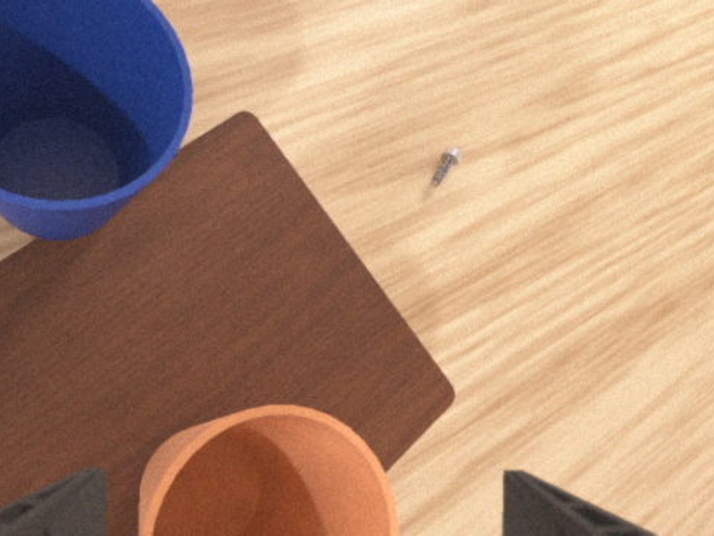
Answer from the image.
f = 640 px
Give me the depth of the cup at x=267, y=480. Answer: about 30.4 cm
How far from the camera would you say the spot at pixel x=552, y=203 is? Answer: about 42.7 cm
Is the bolt at x=449, y=161 out past 24 cm from the camera? Answer: yep
is the spot at pixel x=353, y=11 closer than 20 cm to the camera Answer: nope
How do the spot at pixel x=124, y=64 and the spot at pixel x=329, y=185 compare, which is closer to the camera? Answer: the spot at pixel x=124, y=64
What distance is the spot at pixel x=522, y=340 from the camera at? Answer: about 39.8 cm
What depth does the camera see the spot at pixel x=101, y=444 at? Answer: about 28.7 cm
